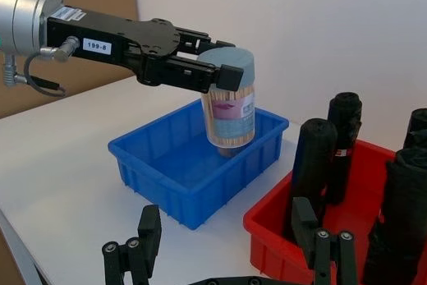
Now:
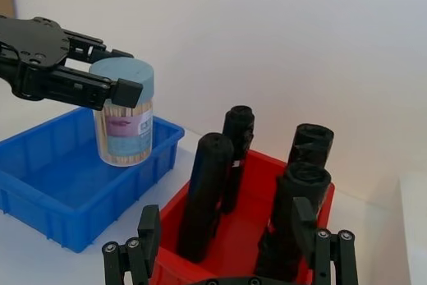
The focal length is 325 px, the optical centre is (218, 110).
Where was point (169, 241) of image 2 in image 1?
[275, 224]
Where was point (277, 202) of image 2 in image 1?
[388, 190]
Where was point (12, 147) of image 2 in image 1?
[139, 136]
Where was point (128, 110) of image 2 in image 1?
[231, 94]
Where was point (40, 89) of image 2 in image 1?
[158, 76]
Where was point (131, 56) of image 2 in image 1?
[233, 45]
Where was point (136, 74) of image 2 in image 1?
[238, 60]
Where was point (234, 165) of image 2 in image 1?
[341, 154]
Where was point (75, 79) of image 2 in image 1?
[184, 65]
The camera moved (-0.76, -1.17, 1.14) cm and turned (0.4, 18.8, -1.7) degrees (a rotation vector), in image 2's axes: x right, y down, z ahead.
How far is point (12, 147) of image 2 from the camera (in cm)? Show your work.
Same point in image 1: (139, 136)
Lens distortion: small
With the camera's turn undone = (139, 136) rotated by (-0.4, -18.8, 1.7) degrees = (10, 138)
Disparity in y = 138 - 147 = -9 px, too small to triangulate
Estimated depth: about 43.4 cm
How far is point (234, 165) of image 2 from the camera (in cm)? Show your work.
Same point in image 1: (341, 154)
Lens distortion: small
With the camera's turn undone = (341, 154) rotated by (-0.4, -18.8, 1.7) degrees = (228, 155)
Disparity in y = 155 - 165 = -10 px
Pixels from centre = 155 - 110 = 45 px
Depth = (focal length * move down - pixels from centre * move ahead) / disparity = (325 * (-1.17) - 45 * 1.14) / (-10) = (-380.25 - 51.3) / (-10) = -431.55 / (-10) = 43.2 cm
